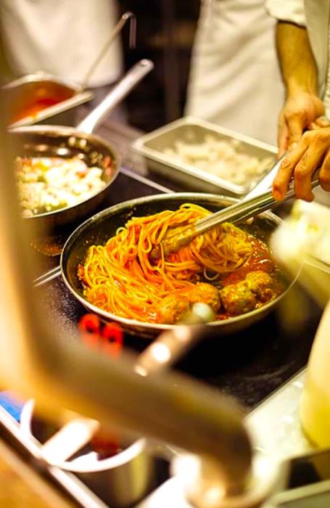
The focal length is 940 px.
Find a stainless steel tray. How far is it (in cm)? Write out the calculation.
Position in the image: (197, 136)
Edges: (132, 144), (274, 161)
Size in pixels = sqrt((274 - 132)^2 + (161 - 144)^2) = 143 px
Actual size: about 24.7 cm
Depth = focal length * actual size / size in pixels = 940 * 24.7 / 143 = 162.4 cm
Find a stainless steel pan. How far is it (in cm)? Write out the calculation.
Position in the image: (147, 207)
Edges: (64, 247), (297, 271)
Size in pixels = sqrt((297 - 64)^2 + (271 - 247)^2) = 234 px
Actual size: about 30.3 cm
Depth = focal length * actual size / size in pixels = 940 * 30.3 / 234 = 121.7 cm
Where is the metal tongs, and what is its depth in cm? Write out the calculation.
Position in the image: (228, 213)
Edges: (153, 252), (314, 177)
Size in pixels = sqrt((314 - 153)^2 + (252 - 177)^2) = 178 px
Actual size: about 21.9 cm
Depth = focal length * actual size / size in pixels = 940 * 21.9 / 178 = 115.7 cm
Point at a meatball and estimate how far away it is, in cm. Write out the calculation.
Position in the image: (238, 299)
Edges: (220, 294), (256, 303)
Size in pixels = sqrt((256 - 220)^2 + (303 - 294)^2) = 37 px
Actual size: about 4.3 cm
Depth = focal length * actual size / size in pixels = 940 * 4.3 / 37 = 109.2 cm
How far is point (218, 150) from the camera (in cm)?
166.3
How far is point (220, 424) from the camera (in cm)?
71.1
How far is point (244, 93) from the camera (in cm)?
211.0
